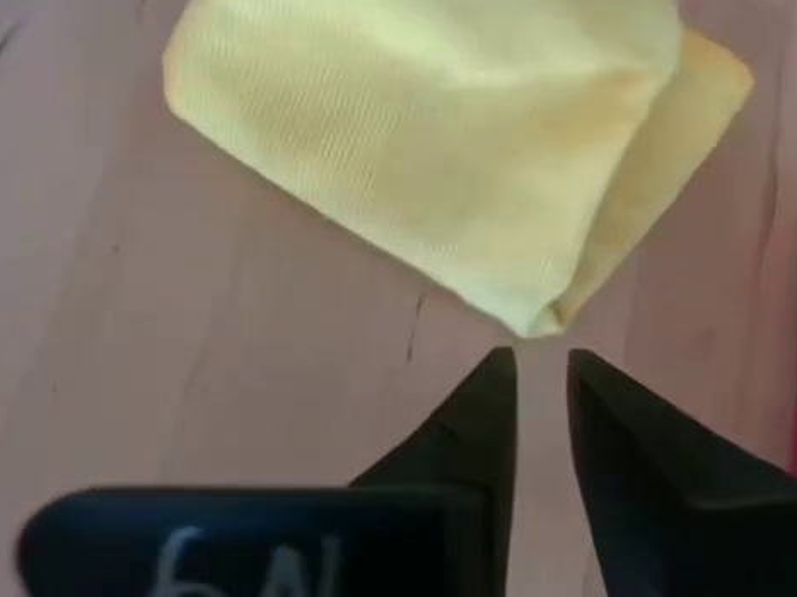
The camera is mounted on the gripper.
Question: How far above or below the gripper's pointing line is the yellow cloth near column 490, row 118 in the wrist camera image? I need it in millimeters.
Answer: up 44 mm

Question: How far do I shift left or right to line up with the yellow cloth? I need it in millimeters.
Answer: left 7 mm

Question: How far ahead of the fingertips is the yellow cloth, measured along the gripper's pointing direction? I need it in millimeters.
Answer: 107 mm

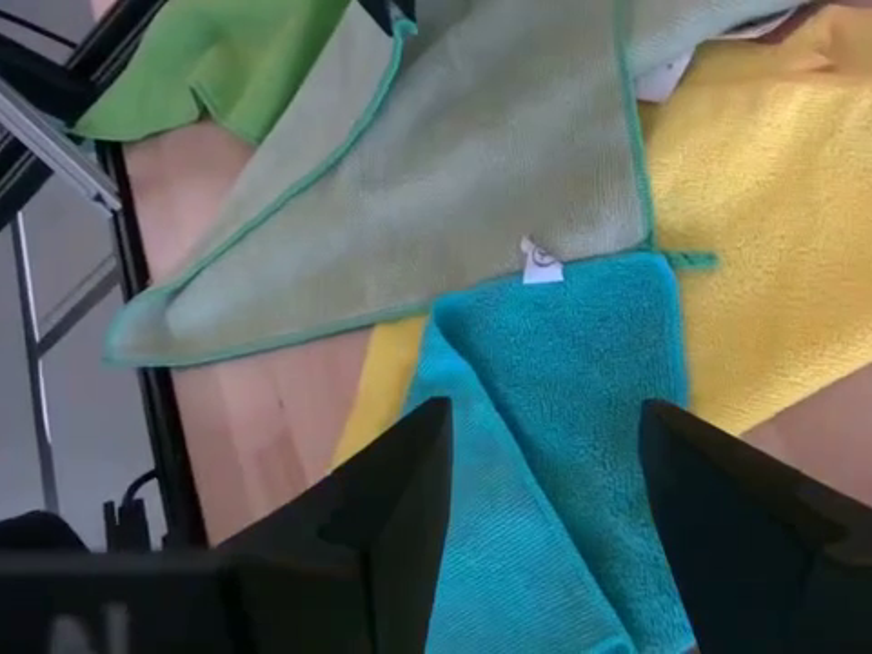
Question: How far ahead of the fingertips is the white label near column 544, row 266, measured along the gripper's pointing direction? I need it in millimeters.
Answer: 174 mm

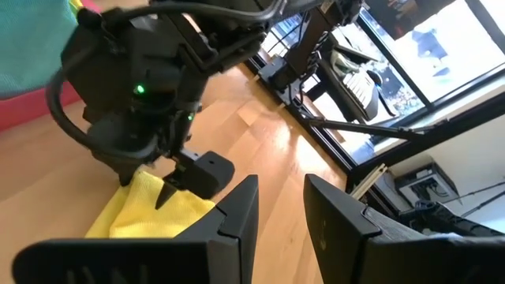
Question: How far ahead of the fingertips is the teal towel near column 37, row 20, measured along the gripper's pointing direction? I need it in millimeters.
Answer: 220 mm

